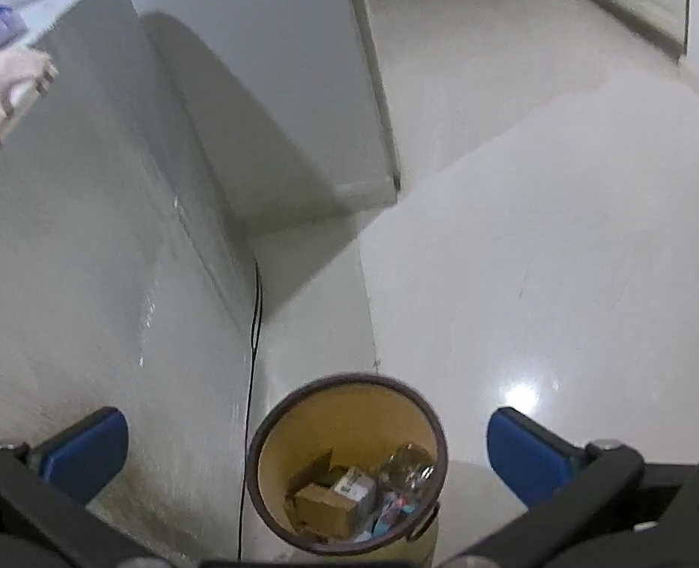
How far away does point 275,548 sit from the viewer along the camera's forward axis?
0.831 m

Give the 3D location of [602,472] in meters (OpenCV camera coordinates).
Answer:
(0.042, 0.031, 0.082)

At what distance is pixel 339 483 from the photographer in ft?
2.409

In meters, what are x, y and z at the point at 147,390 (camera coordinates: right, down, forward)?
(-0.255, 0.136, 0.667)

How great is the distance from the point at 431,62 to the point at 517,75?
0.343 meters

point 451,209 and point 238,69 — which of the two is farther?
point 451,209

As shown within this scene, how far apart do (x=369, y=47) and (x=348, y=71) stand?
69mm

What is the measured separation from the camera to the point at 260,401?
3.401 feet

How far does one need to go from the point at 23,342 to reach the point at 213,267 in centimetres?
55.4

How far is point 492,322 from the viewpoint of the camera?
41.59 inches

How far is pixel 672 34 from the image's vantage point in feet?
4.968

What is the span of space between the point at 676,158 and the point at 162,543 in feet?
4.716

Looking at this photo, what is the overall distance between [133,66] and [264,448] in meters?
0.630

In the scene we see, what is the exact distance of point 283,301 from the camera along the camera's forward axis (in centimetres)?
120.8

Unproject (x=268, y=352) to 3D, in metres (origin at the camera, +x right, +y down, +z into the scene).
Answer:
(-0.163, 0.138, 1.117)

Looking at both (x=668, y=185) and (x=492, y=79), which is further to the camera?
(x=492, y=79)

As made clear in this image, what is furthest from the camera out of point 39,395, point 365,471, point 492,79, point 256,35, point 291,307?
point 492,79

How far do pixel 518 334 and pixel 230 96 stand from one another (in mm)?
772

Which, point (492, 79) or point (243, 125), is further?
point (492, 79)

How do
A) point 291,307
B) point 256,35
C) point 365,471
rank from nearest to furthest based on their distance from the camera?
point 365,471 < point 256,35 < point 291,307

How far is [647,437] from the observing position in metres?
0.817

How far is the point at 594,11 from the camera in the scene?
2.013 meters

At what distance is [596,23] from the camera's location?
1.923 m
